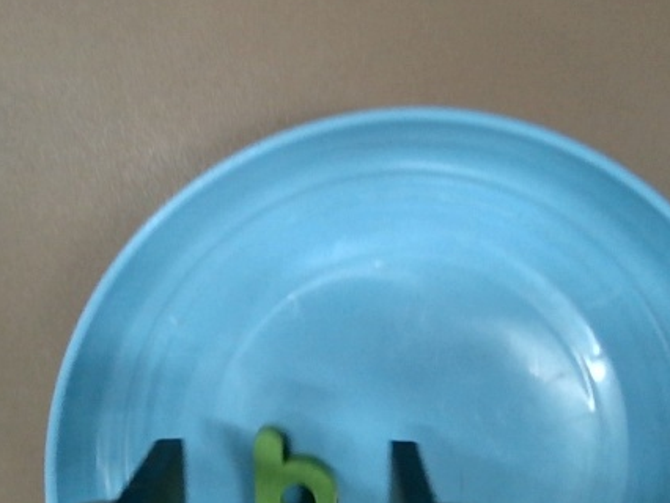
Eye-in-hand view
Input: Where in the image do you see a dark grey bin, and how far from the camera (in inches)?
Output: There isn't a dark grey bin in this view.
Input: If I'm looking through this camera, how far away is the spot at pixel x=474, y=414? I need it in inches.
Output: Close to 7.2 in.
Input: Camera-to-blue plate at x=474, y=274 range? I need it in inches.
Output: The depth is 7.2 in.
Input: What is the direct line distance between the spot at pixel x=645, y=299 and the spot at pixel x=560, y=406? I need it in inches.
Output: Just about 1.6 in.
